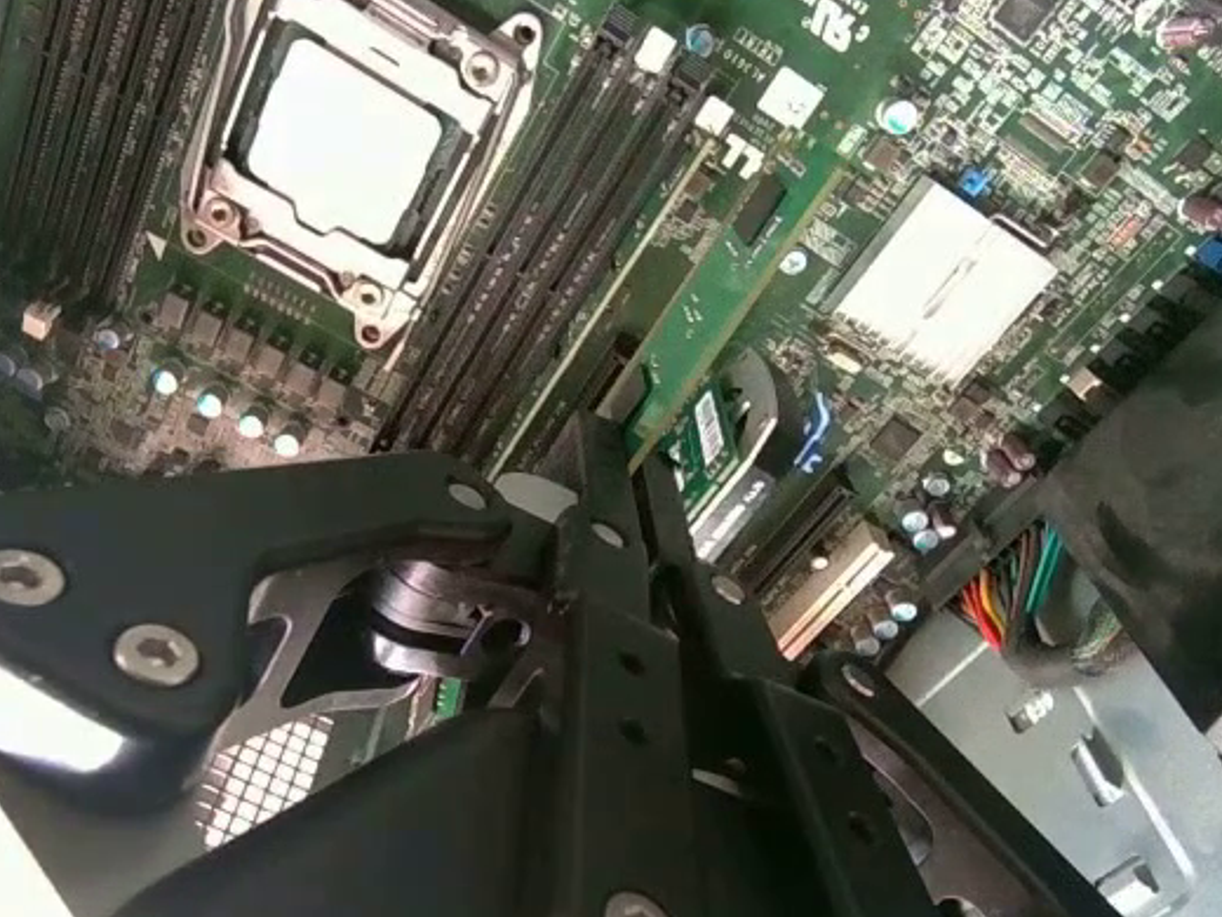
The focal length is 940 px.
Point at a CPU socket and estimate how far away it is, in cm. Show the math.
Position in the image: (365, 116)
Edges: (202, 108), (486, 192)
Apparent span = sqrt((486 - 202)**2 + (192 - 108)**2) = 296 px
Actual span ~ 7.8 cm
Depth = focal length * actual span / apparent span = 940 * 7.8 / 296 = 24.8 cm
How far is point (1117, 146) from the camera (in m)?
0.237
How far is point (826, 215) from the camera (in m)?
0.252
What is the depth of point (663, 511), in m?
0.146
